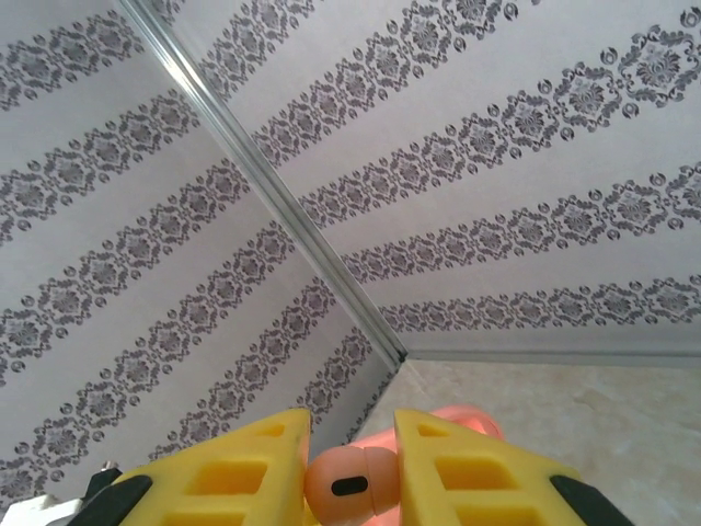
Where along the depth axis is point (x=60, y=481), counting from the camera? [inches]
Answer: 21.4 inches.
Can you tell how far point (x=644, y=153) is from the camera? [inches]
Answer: 16.6 inches.
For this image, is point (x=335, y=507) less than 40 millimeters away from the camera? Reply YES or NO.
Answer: NO.
